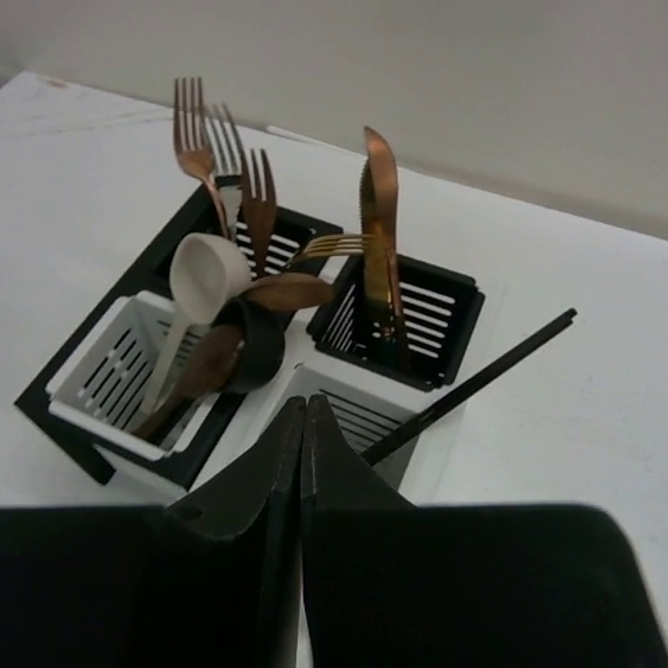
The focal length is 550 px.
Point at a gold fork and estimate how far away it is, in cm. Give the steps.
Location: (191, 138)
Endpoints: (178, 162), (212, 156)
Size in the image = sqrt((212 - 178)^2 + (162 - 156)^2) = 35 px
Physical size ≈ 2.3 cm
Distance = focal length * physical size / size in the image = 550 * 2.3 / 35 = 36.1 cm
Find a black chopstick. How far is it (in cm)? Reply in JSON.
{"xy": [383, 448], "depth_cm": 28.7}
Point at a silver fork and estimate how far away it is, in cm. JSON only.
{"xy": [231, 166], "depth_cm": 35.5}
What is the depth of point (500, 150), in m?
0.53
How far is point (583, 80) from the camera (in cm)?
45.0
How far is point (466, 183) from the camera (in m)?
0.57
